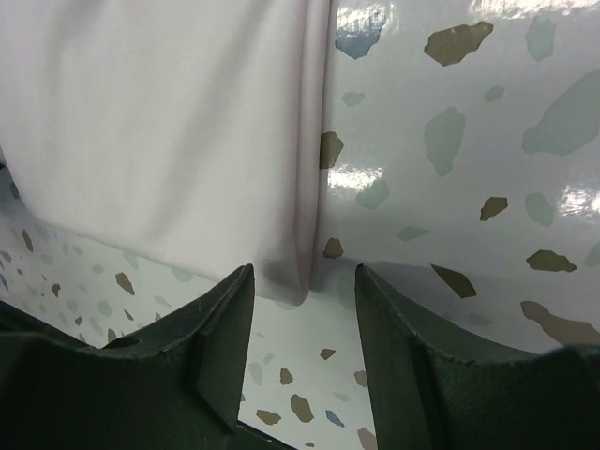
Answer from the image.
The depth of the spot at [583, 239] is 4.4 inches.
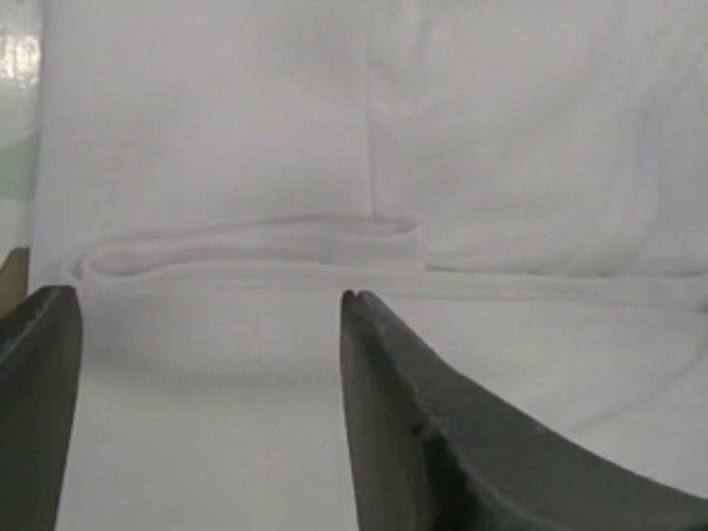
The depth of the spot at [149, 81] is 8.8 inches.
